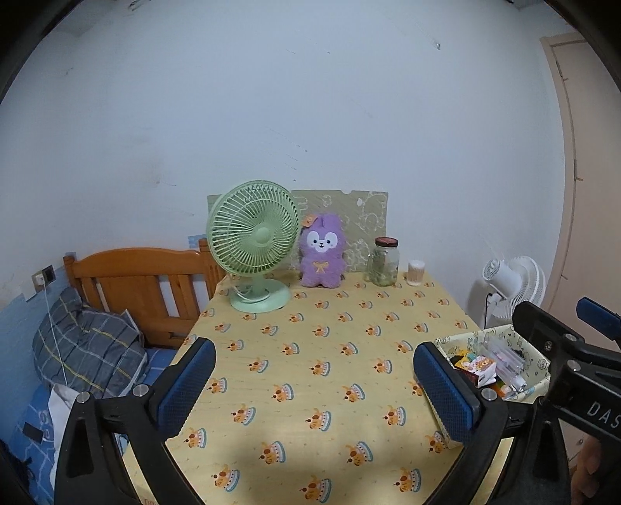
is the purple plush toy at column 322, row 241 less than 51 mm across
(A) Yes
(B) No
(B) No
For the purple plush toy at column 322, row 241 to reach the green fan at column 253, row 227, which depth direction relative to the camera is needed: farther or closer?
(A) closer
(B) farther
(A) closer
